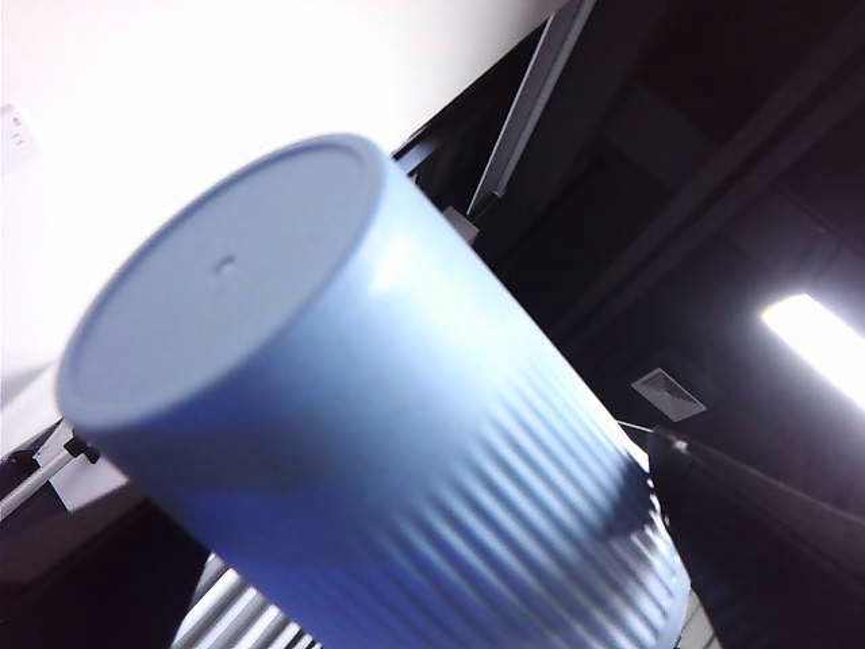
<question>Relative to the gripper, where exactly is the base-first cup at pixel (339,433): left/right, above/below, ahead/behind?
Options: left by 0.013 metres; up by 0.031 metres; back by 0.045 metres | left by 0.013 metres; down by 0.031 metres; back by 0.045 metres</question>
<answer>left by 0.013 metres; up by 0.031 metres; back by 0.045 metres</answer>
